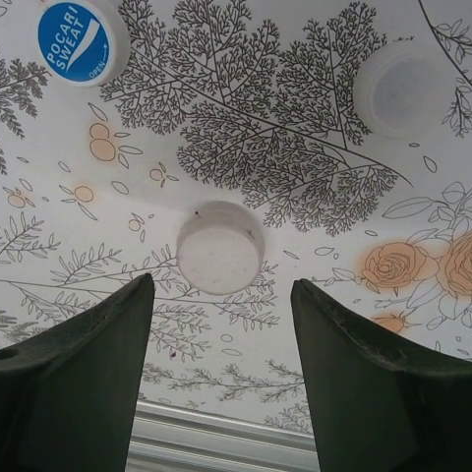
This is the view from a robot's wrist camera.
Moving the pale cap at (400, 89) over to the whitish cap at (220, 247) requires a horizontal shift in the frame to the left.
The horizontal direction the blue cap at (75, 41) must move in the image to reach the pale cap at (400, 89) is right.
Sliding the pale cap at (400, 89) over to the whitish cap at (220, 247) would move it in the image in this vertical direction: down.
